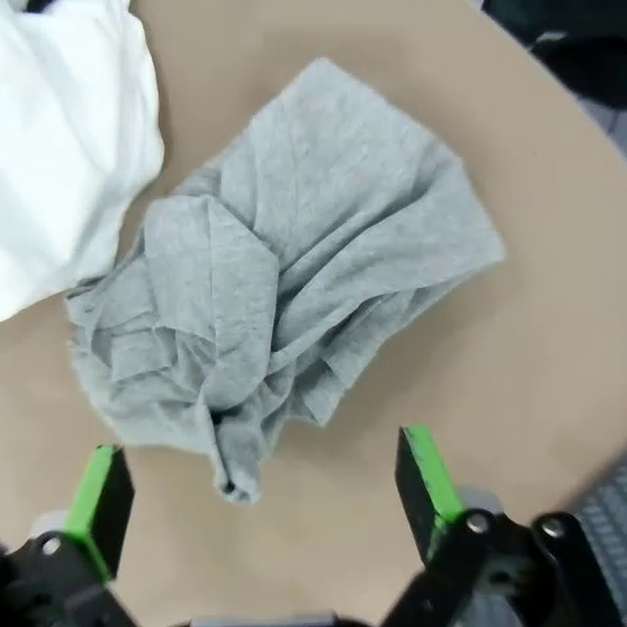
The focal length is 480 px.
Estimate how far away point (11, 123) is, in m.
0.165
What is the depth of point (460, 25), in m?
0.220
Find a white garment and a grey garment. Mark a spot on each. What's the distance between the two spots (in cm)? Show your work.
White garment: pixel (15, 140), depth ≈ 16.8 cm
Grey garment: pixel (267, 278), depth ≈ 22.6 cm
Offset in the image plane ≈ 12.0 cm
Depth offset = 22.6 - 16.8 = 5.8 cm
Total distance = √(offset in the image plane² + depth offset²) = √(12.0² + 5.8²) = 13.3 cm
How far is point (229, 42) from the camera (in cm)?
23.6
